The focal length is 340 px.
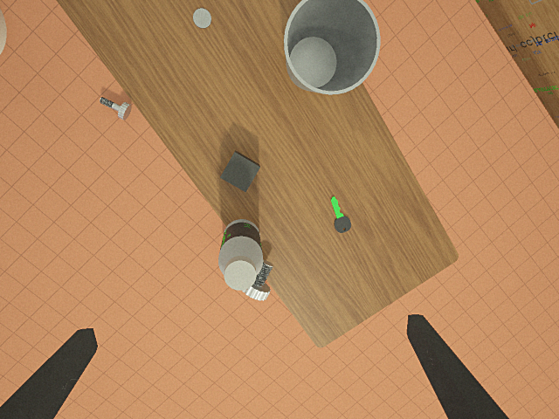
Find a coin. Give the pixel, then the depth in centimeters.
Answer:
(202, 18), 37.6 centimeters

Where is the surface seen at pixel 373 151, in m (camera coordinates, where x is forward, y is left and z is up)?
(0.430, -0.118, 0.073)

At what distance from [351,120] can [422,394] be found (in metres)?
0.426

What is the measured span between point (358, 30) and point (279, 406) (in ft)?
1.635

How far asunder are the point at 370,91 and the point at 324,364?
378 mm

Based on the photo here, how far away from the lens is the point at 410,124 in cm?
42.8

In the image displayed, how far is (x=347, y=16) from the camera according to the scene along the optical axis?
0.329 meters

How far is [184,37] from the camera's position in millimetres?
381

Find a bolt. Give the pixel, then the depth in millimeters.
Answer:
(259, 285), 429 millimeters

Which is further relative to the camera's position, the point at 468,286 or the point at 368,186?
the point at 468,286

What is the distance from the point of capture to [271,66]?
39.6 centimetres

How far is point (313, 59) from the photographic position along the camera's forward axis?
0.395 meters

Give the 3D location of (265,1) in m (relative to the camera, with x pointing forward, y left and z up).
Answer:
(0.380, 0.015, 0.231)

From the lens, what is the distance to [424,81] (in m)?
0.418

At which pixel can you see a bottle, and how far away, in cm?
(240, 254), 33.5 cm

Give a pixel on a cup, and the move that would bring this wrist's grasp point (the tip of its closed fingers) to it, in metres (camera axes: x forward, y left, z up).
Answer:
(331,44), offset (0.292, -0.067, 0.223)

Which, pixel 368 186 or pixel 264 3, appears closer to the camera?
pixel 264 3

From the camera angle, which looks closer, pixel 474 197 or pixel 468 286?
pixel 474 197

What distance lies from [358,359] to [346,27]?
0.431 meters

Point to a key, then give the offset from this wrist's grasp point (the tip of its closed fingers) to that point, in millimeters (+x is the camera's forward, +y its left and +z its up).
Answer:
(340,218), offset (343, -87, 23)

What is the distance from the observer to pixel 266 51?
0.392 metres

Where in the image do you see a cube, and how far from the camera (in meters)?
[240, 171], 0.387 meters

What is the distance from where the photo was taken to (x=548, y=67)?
24.26 inches
